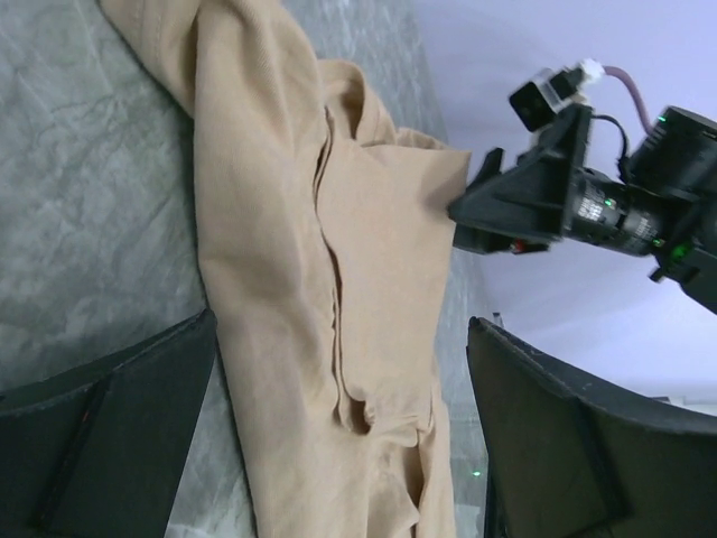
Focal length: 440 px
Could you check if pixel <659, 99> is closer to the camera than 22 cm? Nope
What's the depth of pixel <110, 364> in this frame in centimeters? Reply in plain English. 9.6 cm or so.
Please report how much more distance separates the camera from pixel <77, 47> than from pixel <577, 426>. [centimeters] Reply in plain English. By about 5.3 cm.
